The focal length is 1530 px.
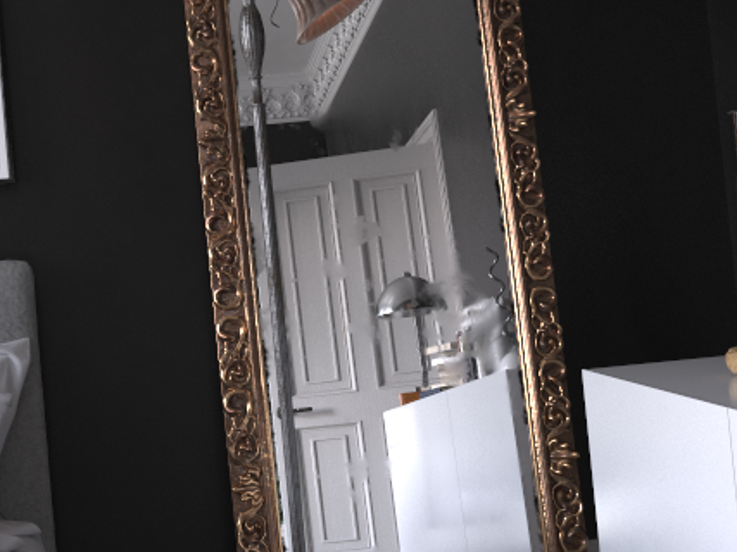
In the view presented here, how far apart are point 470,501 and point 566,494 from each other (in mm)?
271

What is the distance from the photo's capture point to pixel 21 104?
14.2 ft

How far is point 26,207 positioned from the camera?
435 cm

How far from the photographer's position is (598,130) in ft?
15.2

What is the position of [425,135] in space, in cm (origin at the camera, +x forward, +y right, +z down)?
(447, 16, -41)

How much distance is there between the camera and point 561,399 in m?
4.48

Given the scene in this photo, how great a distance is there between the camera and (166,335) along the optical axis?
443 centimetres

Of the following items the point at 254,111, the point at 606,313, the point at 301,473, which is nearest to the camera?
the point at 254,111

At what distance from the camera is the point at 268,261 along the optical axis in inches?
150

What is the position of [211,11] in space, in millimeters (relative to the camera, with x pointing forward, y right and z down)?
(4383, -453, -768)

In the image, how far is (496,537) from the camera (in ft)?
14.5

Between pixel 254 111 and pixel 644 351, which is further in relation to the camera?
pixel 644 351

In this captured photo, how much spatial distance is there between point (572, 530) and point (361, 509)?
1.94 feet

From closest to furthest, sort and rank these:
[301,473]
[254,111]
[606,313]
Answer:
[254,111] < [301,473] < [606,313]

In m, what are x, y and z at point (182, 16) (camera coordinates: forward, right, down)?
(4.42, -0.54, -0.76)

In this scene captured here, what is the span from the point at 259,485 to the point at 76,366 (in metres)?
0.63

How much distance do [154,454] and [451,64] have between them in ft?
4.68

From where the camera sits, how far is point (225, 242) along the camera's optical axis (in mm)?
4347

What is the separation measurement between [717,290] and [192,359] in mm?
1576

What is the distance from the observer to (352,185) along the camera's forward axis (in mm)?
4426

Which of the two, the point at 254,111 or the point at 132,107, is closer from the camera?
the point at 254,111

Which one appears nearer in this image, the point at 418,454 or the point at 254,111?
the point at 254,111

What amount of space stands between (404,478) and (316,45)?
4.14ft
